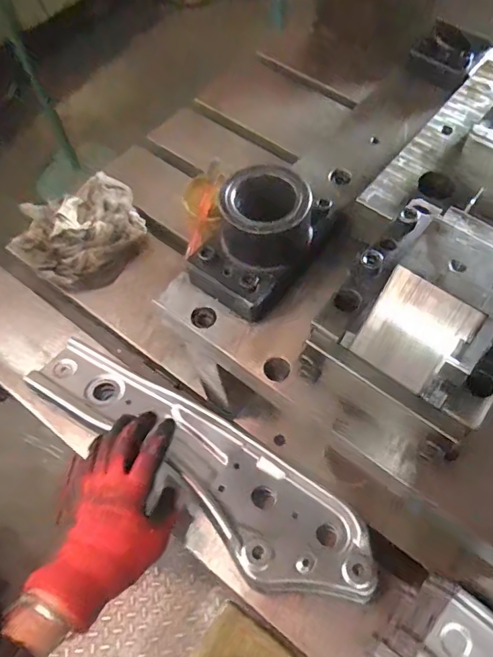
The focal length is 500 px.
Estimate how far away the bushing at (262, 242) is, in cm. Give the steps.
Opposite edges: (300, 175), (211, 296)
True size: about 12.4 cm
Size in pixels = sqrt((300 - 211)^2 + (296 - 175)^2) = 150 px
Depth = focal length * true size / size in pixels = 500 * 12.4 / 150 = 41.3 cm
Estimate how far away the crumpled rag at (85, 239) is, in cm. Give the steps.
Opposite edges: (7, 249), (133, 196)
True size: about 19.7 cm
Size in pixels = sqrt((133 - 7)^2 + (249 - 196)^2) = 137 px
Depth = focal length * true size / size in pixels = 500 * 19.7 / 137 = 71.9 cm
